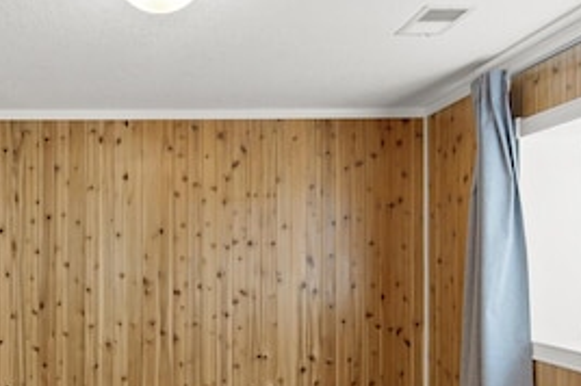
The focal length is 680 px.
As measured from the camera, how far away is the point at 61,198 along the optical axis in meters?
4.18

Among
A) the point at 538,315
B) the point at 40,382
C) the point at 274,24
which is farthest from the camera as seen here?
the point at 40,382

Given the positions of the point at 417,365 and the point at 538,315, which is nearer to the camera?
the point at 538,315

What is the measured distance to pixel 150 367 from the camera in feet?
13.8

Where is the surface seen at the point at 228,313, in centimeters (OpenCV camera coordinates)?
(-41, 77, 432)

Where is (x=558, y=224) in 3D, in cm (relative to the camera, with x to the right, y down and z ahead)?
(119, 16, 344)

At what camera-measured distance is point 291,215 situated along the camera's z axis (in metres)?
4.45

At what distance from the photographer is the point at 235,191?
14.4 feet

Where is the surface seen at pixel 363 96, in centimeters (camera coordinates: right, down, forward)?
(39, -55, 419)

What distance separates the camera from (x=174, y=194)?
170 inches

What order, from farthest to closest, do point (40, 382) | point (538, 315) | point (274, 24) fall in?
point (40, 382)
point (538, 315)
point (274, 24)

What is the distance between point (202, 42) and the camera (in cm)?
300

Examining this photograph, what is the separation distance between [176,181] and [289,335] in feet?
4.00

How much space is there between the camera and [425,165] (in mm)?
4547

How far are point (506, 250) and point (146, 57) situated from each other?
1856mm

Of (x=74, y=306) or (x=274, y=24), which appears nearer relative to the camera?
(x=274, y=24)

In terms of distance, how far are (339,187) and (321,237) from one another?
338 mm

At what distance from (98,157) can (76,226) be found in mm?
467

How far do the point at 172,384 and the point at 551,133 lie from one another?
2534 mm

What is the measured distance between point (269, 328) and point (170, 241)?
0.84 meters

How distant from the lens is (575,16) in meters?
2.90

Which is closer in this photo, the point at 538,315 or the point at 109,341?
the point at 538,315

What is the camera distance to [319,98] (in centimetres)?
420
